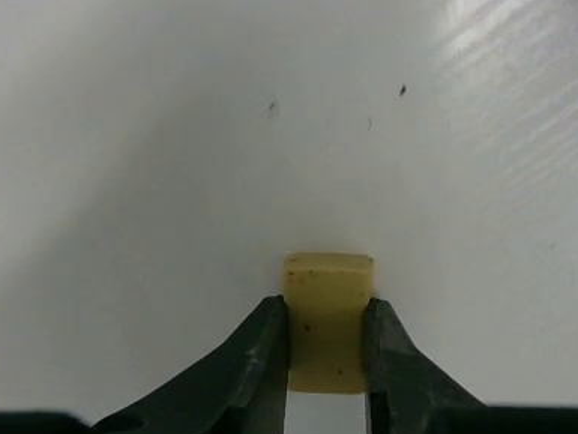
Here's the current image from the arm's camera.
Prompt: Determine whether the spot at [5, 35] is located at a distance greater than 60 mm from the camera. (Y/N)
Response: Y

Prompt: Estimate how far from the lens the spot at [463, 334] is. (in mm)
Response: 149 mm

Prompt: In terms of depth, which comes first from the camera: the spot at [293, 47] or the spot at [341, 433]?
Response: the spot at [293, 47]

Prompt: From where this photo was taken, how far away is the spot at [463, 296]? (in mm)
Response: 145 mm

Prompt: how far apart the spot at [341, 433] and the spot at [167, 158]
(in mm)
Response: 89 mm

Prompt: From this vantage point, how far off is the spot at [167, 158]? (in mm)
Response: 146 mm

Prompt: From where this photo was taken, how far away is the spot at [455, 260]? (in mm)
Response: 143 mm

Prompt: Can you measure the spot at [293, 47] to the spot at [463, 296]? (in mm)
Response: 73 mm

